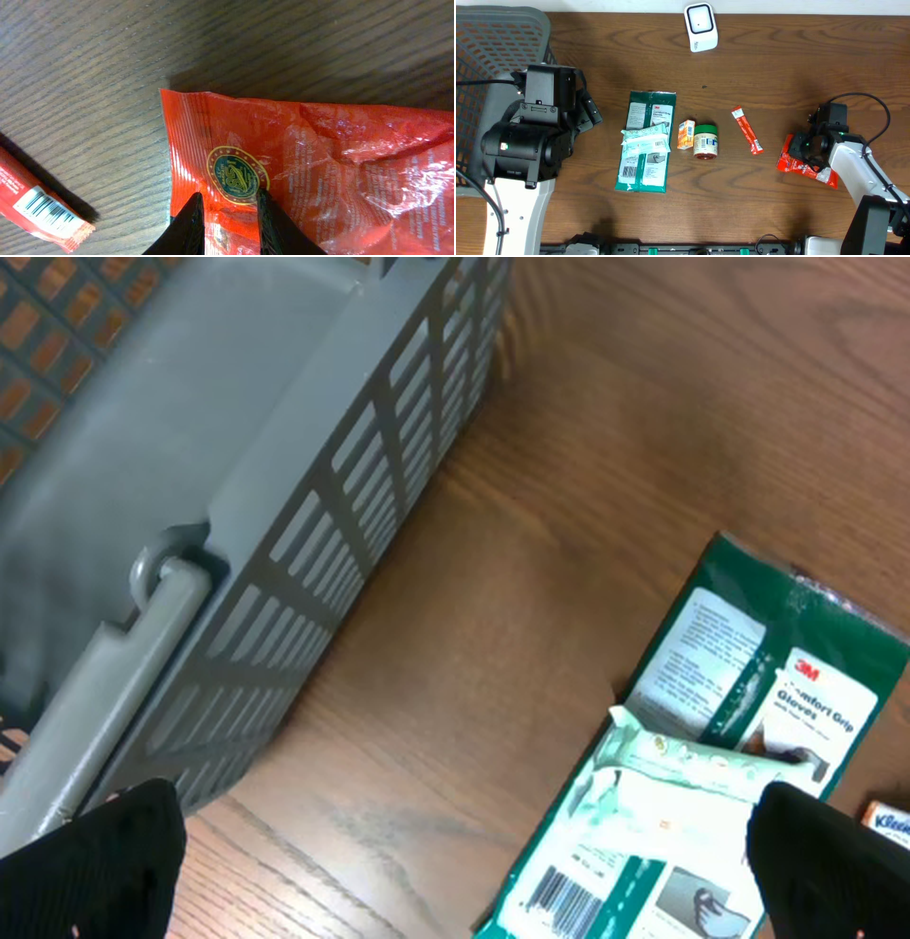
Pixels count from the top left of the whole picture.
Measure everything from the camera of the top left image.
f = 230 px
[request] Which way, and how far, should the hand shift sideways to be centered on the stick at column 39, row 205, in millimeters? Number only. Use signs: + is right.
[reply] -100
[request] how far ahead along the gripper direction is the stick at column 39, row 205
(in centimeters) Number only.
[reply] 2.2
